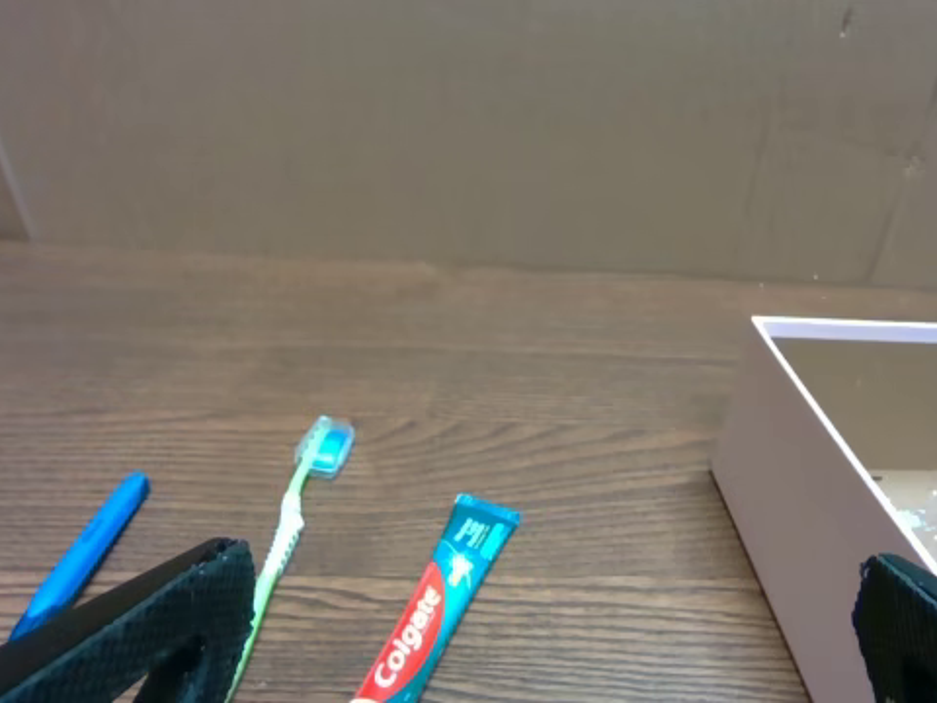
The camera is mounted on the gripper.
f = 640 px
**If a tool sweeps the green toothbrush at <326, 442> leftward in the camera image, does the green toothbrush at <326, 442> get closer to the toothpaste tube at <483, 524>?
a. yes b. no**
b

**If this image were spun half a turn, would the gripper appear left of the green toothbrush at <326, 442>?
a. no b. yes**
b

